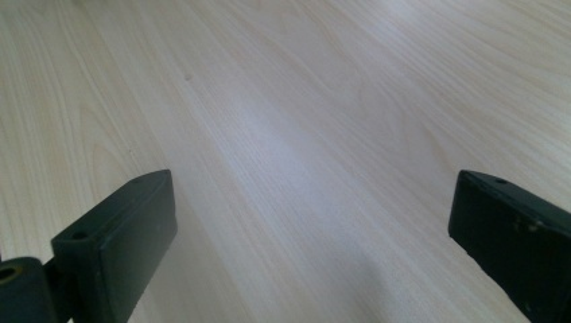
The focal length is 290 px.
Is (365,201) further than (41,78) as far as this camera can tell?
No

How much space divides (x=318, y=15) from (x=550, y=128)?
0.610ft

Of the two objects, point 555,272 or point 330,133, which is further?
point 330,133

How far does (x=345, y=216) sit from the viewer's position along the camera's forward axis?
0.167m

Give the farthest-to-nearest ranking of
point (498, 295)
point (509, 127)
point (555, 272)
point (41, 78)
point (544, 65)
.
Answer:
point (41, 78)
point (544, 65)
point (509, 127)
point (498, 295)
point (555, 272)

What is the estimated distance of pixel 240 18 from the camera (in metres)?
0.255

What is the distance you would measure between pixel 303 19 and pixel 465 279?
221mm

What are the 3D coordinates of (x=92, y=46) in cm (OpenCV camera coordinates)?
(-16.7, -9.9, 25.1)

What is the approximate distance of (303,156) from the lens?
0.614 ft

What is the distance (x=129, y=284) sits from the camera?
0.069m

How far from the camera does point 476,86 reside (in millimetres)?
204

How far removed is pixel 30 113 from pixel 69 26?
0.099 meters

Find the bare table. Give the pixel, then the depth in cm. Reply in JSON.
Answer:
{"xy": [310, 135], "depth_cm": 19.4}

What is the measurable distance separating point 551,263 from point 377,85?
0.543ft

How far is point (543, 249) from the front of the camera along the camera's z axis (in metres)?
0.065

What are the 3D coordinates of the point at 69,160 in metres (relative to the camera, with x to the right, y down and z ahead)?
(-0.147, 0.000, 0.198)

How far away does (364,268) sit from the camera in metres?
0.154

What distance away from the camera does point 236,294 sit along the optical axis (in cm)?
15.2
